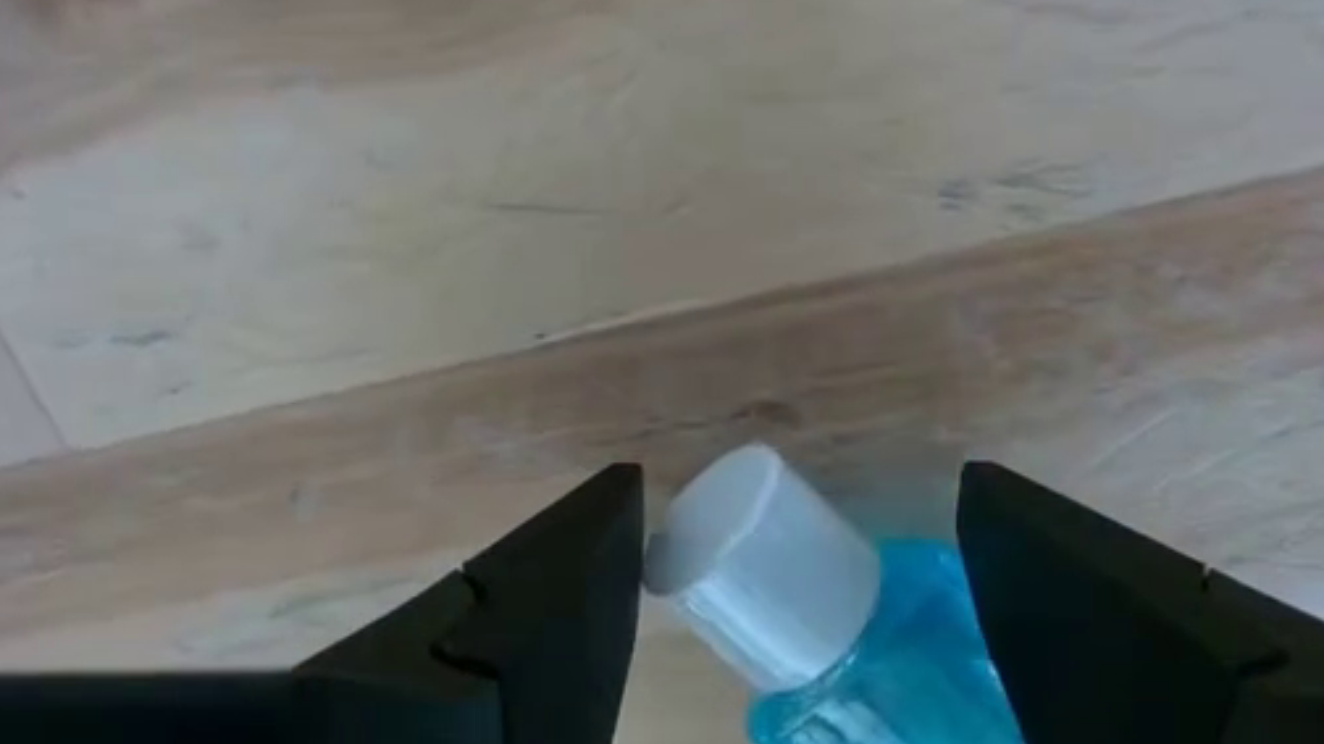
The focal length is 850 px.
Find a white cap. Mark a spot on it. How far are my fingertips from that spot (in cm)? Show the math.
Where the fingertips would meet: at (797, 491), depth ≈ 11.0 cm
White cap: at (760, 566), depth ≈ 9.9 cm
Ahead = object depth - fingertip depth = 9.9 - 11.0 = -1.1 cm
Right of the fingertips ≈ -0.5 cm
Down from the fingertips ≈ 0.7 cm
Distance = sqrt(ahead^2 + right^2 + down^2) = sqrt((-1.1)^2 + (-0.5)^2 + 0.7^2) = 1.4 cm
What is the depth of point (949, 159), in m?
0.100
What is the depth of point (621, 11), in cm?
9.6
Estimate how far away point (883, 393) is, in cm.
11.1
